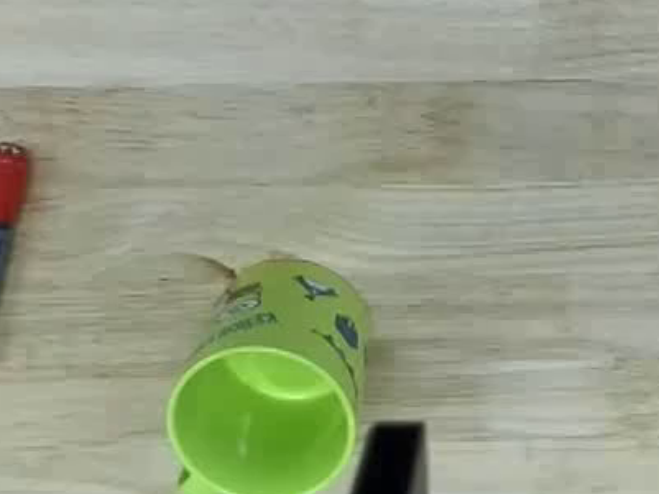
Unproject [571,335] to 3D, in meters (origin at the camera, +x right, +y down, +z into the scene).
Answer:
(0.128, 0.047, 0.626)

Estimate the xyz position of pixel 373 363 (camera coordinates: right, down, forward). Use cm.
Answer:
(2.4, 6.3, 64.7)

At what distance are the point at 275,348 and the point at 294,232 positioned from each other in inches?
3.74

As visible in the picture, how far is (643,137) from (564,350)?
0.125 m

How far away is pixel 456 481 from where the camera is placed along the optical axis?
2.211ft

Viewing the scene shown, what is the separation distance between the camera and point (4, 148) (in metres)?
0.617

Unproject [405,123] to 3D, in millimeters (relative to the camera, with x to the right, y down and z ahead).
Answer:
(38, -60, 591)

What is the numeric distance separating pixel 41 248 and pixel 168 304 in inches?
2.65

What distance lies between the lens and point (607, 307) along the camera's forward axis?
24.28 inches

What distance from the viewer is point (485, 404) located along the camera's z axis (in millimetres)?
650

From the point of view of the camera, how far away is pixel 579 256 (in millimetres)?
607

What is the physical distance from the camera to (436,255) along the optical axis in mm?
617

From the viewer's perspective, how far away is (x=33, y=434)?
693mm

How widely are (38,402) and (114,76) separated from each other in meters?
0.193

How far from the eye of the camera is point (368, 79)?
1.917 ft

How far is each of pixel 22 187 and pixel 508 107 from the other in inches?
9.39

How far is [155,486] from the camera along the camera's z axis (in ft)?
2.293
